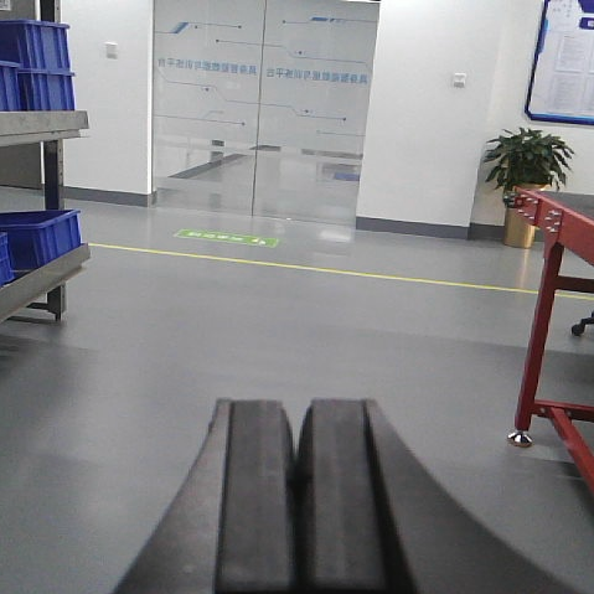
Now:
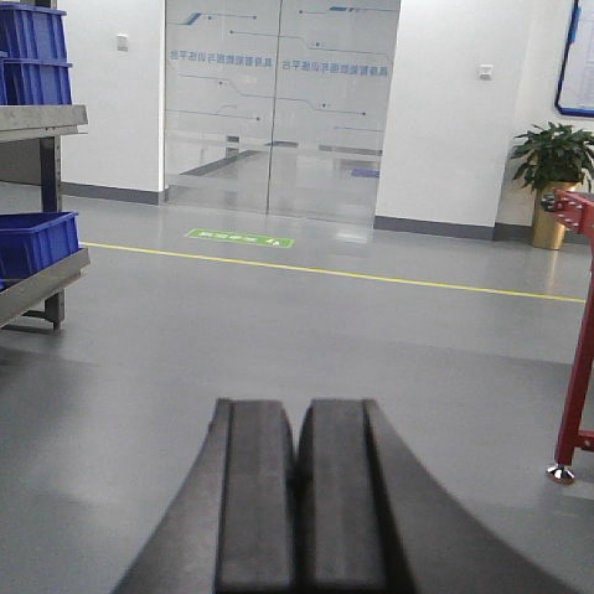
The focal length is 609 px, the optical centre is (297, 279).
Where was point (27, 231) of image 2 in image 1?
[36, 226]
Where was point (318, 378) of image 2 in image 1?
[303, 362]
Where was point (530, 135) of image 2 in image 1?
[501, 140]
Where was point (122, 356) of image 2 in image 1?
[121, 344]
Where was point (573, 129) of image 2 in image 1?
[542, 134]
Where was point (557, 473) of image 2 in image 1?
[517, 438]
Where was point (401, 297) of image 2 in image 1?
[380, 290]
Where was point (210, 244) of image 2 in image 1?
[198, 244]
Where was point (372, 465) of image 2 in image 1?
on the gripper
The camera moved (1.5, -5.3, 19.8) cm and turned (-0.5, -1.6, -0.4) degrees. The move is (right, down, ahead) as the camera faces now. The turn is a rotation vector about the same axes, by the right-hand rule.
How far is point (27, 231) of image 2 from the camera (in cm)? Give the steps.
Same point in image 1: (36, 226)
Lens distortion: small
Without the rotation = (36, 226) rotated by (0.5, 1.6, 0.4) degrees = (56, 220)
Disparity in x = 56 - 27 = 29 px
Pixels from centre = 56 - 297 = -241 px
Depth = (focal length × move right - pixels from centre × move ahead) / disparity = (609 × 1.5 - (-241) × 19.8) / 29 = (913.5 - (-4771.8)) / 29 = 5685.3 / 29 = 196.0 cm
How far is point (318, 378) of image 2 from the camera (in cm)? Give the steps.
Same point in image 1: (303, 362)
Lens distortion: small
Without the rotation = (303, 362) rotated by (0.5, 1.6, 0.4) degrees = (319, 357)
Disparity in y = 357 - 378 = -21 px
Pixels from centre = 357 - 279 = 78 px
Depth = (focal length × move down - pixels from centre × move ahead) / disparity = (609 × (-5.3) - 78 × 19.8) / (-21) = (-3227.7 - 1544.4) / (-21) = -4772.1 / (-21) = 227.2 cm
